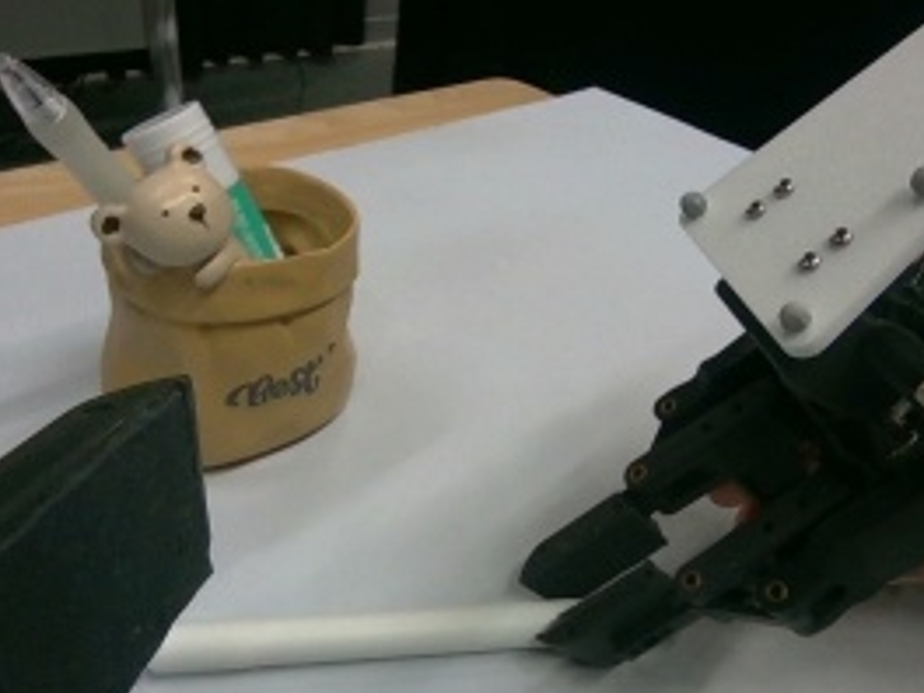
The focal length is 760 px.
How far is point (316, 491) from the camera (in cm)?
25.5
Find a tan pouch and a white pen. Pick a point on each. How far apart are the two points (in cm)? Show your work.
Tan pouch: pixel (250, 334), depth: about 22.6 cm
White pen: pixel (57, 124), depth: about 17.5 cm
Offset across the image: about 5.4 cm
Depth offset = 22.6 - 17.5 = 5.1 cm
Straight-line distance = sqrt(offset across the image^2 + depth offset^2) = sqrt(5.4^2 + 5.1^2) = 7.4 cm
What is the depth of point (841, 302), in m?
0.144
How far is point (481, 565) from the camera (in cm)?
24.3
